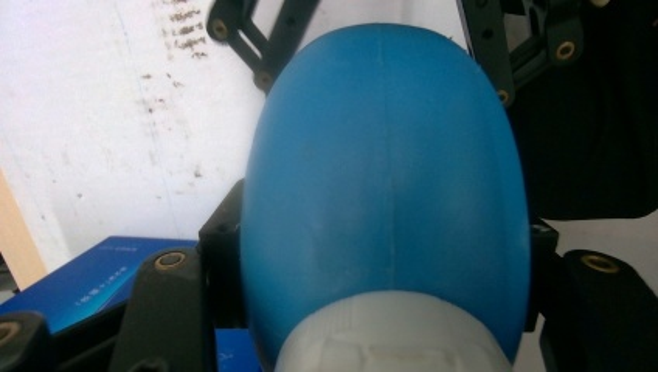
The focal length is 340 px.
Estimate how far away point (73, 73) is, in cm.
32.6
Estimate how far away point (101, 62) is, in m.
0.318
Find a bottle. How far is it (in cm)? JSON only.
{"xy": [388, 192], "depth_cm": 6.4}
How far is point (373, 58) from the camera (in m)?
0.070
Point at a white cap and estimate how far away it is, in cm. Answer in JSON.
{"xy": [388, 343], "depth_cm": 5.0}
